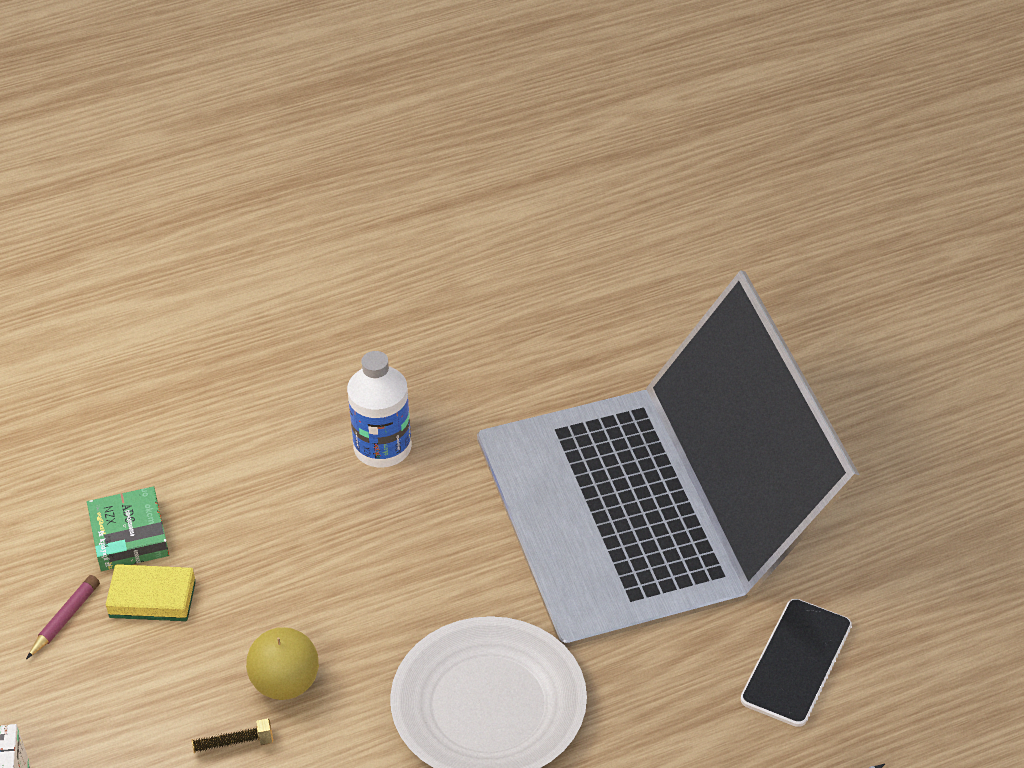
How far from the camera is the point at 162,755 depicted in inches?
84.99

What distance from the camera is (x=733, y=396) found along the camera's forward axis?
7.714 feet

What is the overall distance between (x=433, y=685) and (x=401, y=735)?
0.077 metres

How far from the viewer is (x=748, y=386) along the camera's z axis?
2.334m

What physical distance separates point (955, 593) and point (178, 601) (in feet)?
2.784

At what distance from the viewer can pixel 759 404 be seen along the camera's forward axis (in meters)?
2.314

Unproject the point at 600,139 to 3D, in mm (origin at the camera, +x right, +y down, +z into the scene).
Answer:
(119, -329, 2807)

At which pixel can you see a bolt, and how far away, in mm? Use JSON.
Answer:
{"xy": [237, 737], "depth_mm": 2151}

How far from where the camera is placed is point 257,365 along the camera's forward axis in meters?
2.533

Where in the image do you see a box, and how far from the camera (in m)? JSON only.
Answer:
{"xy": [127, 528], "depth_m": 2.327}

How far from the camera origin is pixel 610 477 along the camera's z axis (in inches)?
94.04

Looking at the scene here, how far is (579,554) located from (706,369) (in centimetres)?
26.8

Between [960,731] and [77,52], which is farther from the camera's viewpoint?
[77,52]

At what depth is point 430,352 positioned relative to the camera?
2.543m

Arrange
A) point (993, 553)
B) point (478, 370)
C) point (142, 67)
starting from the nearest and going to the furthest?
point (993, 553) → point (478, 370) → point (142, 67)

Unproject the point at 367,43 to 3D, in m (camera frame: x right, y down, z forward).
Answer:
(-0.205, -0.483, 2.955)

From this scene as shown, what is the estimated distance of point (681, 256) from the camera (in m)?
2.651

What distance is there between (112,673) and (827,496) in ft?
2.574
